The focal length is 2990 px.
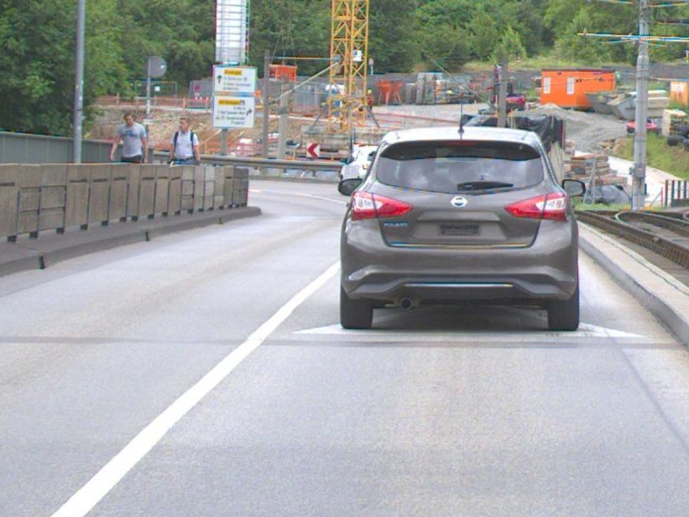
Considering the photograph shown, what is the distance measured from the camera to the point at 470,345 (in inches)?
795

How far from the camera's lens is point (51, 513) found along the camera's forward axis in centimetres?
1156

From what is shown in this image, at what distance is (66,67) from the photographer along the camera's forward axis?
2165 inches

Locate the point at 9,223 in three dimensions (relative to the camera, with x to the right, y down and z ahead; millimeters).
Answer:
(-3316, -349, 29826)

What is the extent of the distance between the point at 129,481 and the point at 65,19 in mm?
43544

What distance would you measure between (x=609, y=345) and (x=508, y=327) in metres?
1.87

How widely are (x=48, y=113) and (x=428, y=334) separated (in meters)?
35.6

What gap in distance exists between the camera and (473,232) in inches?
831

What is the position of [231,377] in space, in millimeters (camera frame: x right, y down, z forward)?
(-655, 692, 17605)

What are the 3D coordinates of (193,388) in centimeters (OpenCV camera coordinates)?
(-84, 72, 1684)

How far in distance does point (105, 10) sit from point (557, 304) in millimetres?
36422

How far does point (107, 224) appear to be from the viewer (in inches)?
1458

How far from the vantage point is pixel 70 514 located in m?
11.5

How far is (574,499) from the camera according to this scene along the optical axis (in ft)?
39.5

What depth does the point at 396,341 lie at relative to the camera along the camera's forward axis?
20853mm

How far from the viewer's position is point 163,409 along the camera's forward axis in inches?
614
